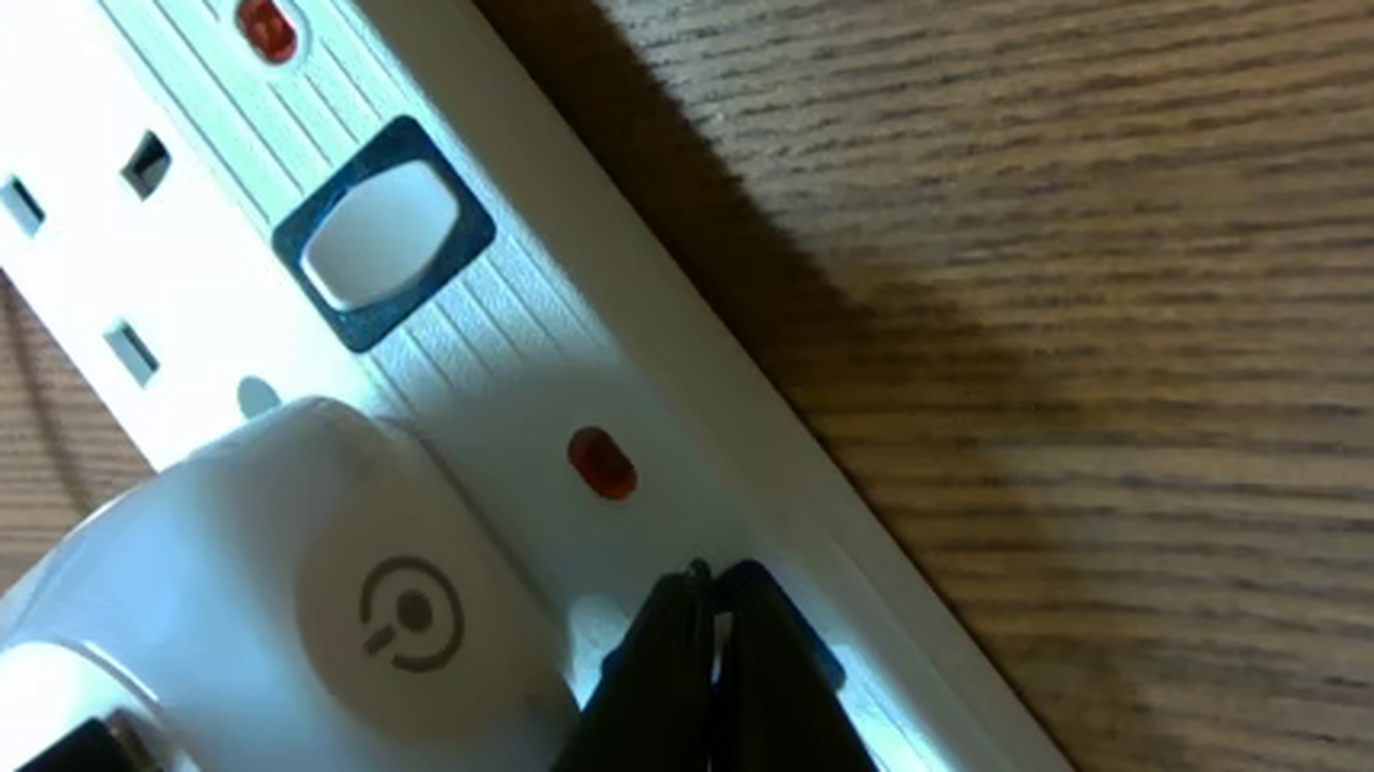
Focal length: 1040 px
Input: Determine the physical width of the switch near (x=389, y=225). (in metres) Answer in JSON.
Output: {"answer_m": 0.011}
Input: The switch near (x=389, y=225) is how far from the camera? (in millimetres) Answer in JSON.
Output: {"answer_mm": 102}
